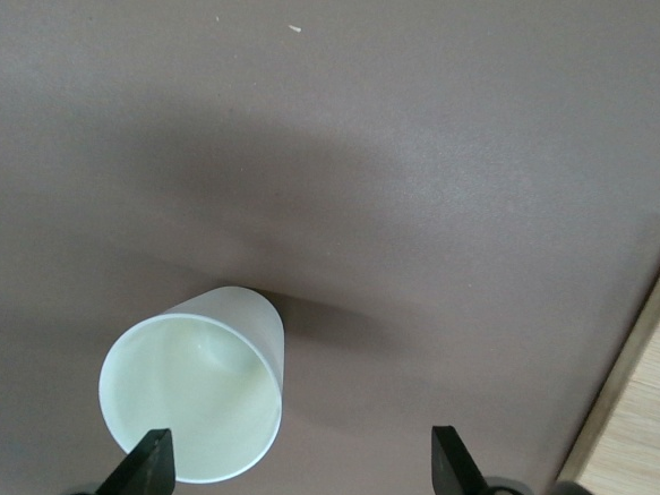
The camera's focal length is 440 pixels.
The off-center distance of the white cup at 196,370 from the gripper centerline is 6 centimeters left.
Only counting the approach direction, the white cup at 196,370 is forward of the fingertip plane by 8 centimeters.
